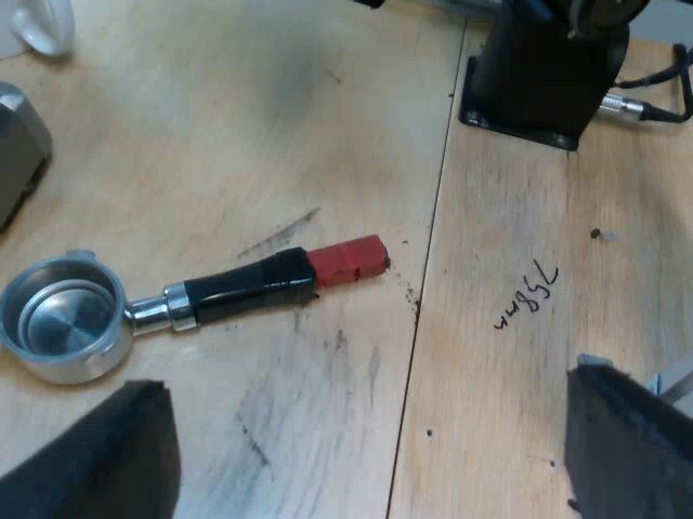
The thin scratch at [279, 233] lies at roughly 416 mm from the camera.
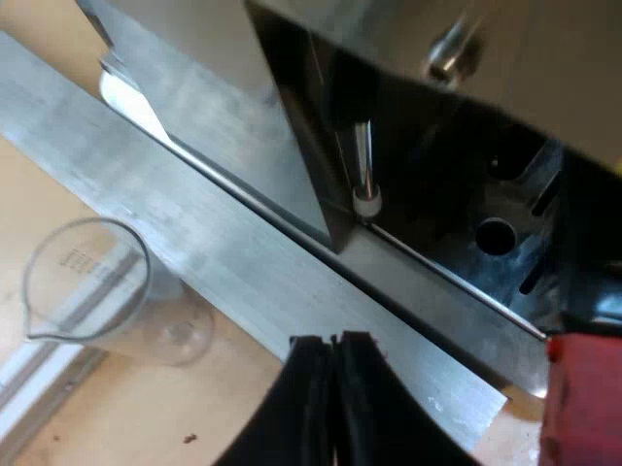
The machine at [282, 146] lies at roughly 226 mm from the camera.
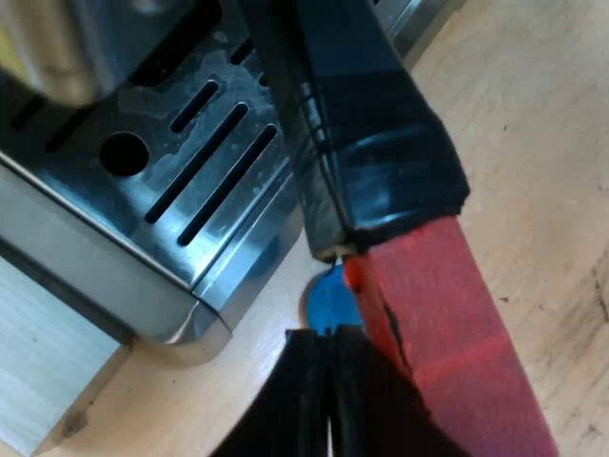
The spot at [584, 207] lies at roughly 343 mm from the camera.
